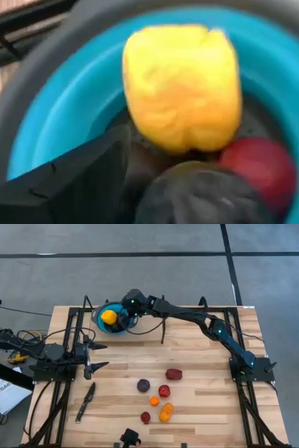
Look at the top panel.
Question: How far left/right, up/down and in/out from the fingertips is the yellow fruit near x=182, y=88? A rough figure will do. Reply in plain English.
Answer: To get to the yellow fruit near x=182, y=88: 2 cm to the left, 0 cm up and 5 cm forward.

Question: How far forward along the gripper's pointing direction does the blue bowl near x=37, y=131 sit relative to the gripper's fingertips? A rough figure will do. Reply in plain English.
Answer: The blue bowl near x=37, y=131 is 5 cm ahead.

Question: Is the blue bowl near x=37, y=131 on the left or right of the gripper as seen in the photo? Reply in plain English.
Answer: Left, no doubt.

